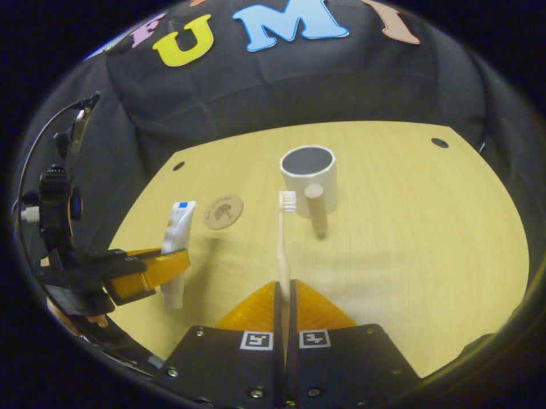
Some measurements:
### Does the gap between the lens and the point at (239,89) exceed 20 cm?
yes

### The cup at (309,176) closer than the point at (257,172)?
yes

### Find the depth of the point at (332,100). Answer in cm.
~54.6 cm

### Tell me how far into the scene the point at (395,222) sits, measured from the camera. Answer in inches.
~10.3 in

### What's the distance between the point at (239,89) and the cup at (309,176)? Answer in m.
~0.621 m

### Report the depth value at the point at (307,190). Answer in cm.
~23.2 cm

